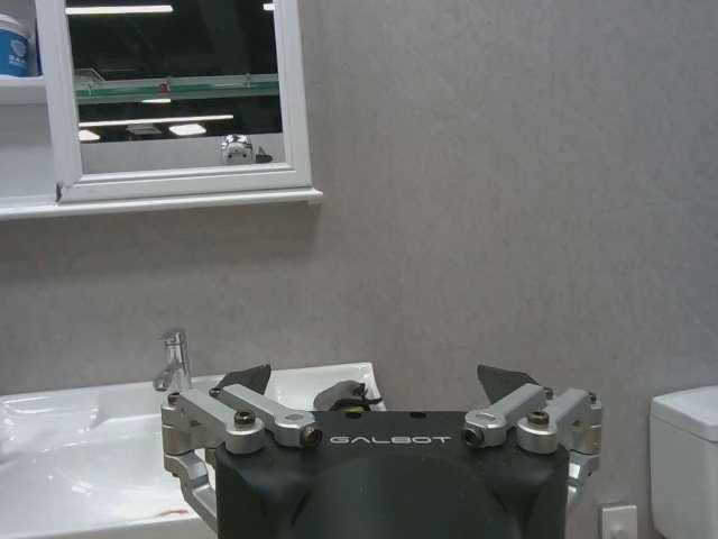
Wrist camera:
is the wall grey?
yes, grey
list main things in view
gripper, sink, faucet, mirror cabinet, toilet, wall
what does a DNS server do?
It translates domain names into IP addresses.
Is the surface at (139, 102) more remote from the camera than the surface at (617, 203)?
no
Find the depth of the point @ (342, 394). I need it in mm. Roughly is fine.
approx. 795 mm
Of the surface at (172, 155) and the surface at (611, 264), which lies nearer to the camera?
the surface at (172, 155)
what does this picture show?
A two-fingered robot gripper in front of a bathroom wall, with fixtures on both sides of it.
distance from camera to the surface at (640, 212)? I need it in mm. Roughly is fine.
approx. 1055 mm
